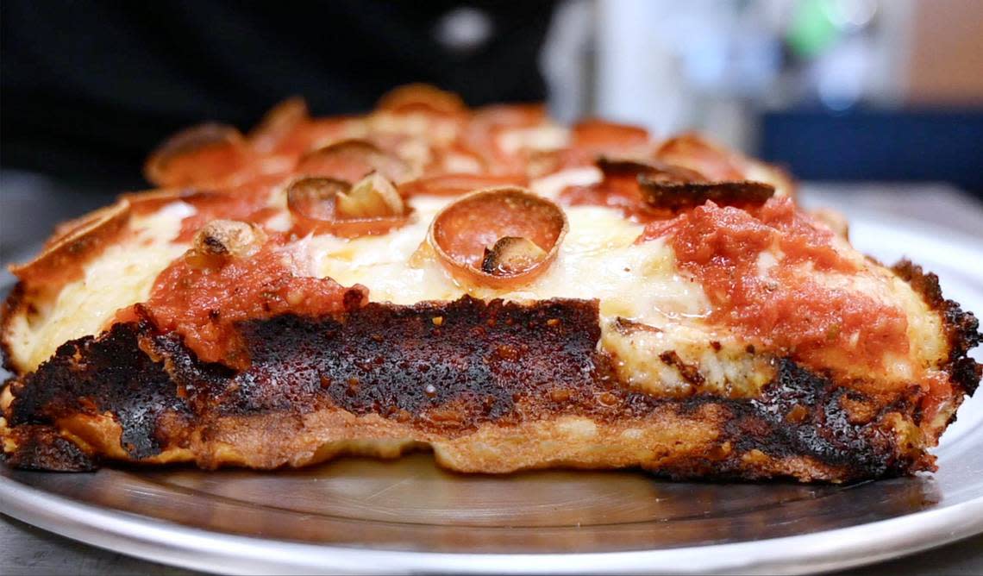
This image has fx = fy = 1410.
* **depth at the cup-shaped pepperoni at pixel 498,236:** 33.0 centimetres
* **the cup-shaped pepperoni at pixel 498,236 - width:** 3.2 centimetres
